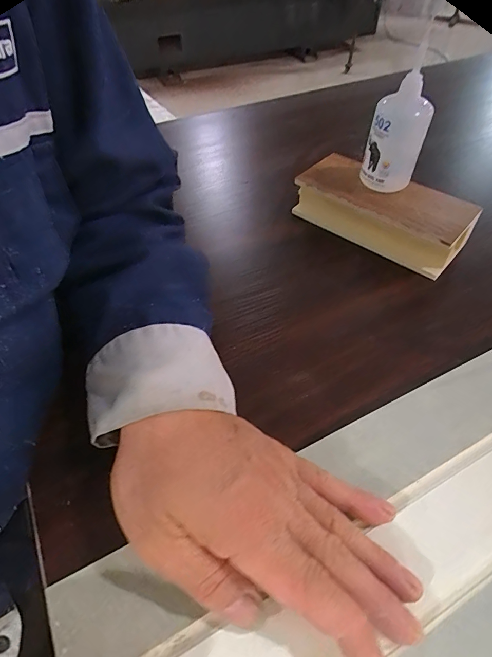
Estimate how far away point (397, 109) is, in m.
0.335
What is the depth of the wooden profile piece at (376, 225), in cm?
39.5
